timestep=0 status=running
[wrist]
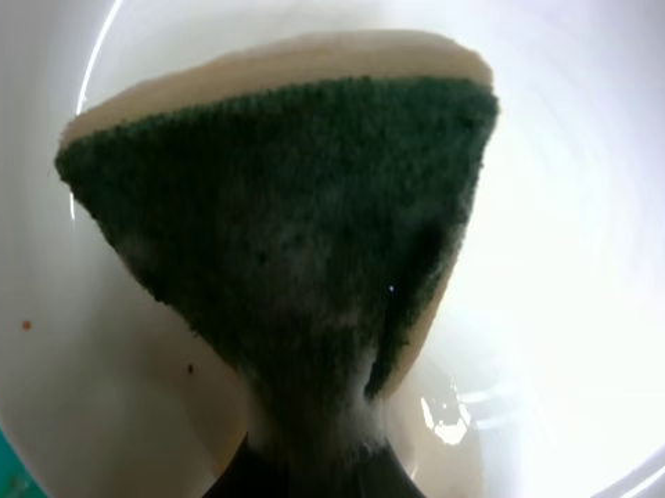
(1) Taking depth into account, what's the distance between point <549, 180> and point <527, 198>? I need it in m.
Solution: Straight line: 0.006 metres.
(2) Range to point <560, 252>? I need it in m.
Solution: Estimated at 0.103 metres.
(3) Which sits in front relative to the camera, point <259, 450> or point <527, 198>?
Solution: point <259, 450>
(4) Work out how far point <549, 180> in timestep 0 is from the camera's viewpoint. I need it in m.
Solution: Point <549, 180> in timestep 0 sits about 0.101 metres away.
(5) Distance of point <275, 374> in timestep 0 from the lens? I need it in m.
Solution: That's 0.068 metres.
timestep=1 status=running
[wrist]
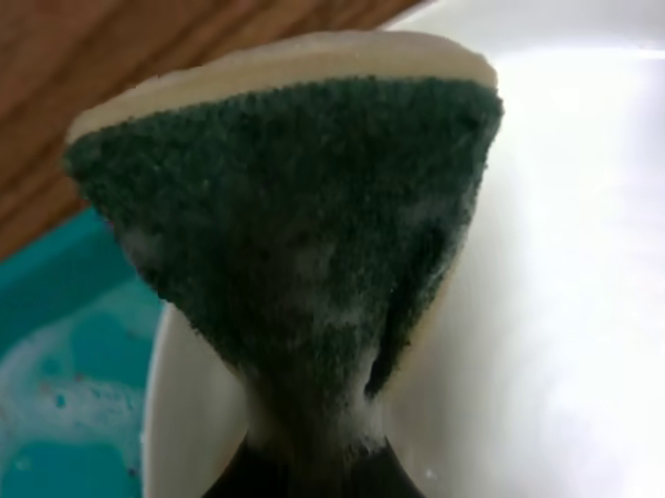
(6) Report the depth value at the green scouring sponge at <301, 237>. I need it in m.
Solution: Roughly 0.062 metres.
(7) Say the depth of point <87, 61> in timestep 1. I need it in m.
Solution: That's 0.120 metres.
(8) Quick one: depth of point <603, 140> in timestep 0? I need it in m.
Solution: Point <603, 140> in timestep 0 sits about 0.101 metres away.
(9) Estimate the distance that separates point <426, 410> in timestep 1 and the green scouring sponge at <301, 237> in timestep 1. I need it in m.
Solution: 0.061 metres
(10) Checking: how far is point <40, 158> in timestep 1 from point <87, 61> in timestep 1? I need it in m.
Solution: Approximately 0.029 metres.
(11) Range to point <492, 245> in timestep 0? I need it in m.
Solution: It's 0.102 metres away.
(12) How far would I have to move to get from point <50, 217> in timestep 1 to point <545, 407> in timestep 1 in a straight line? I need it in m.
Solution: Roughly 0.130 metres in a straight line.
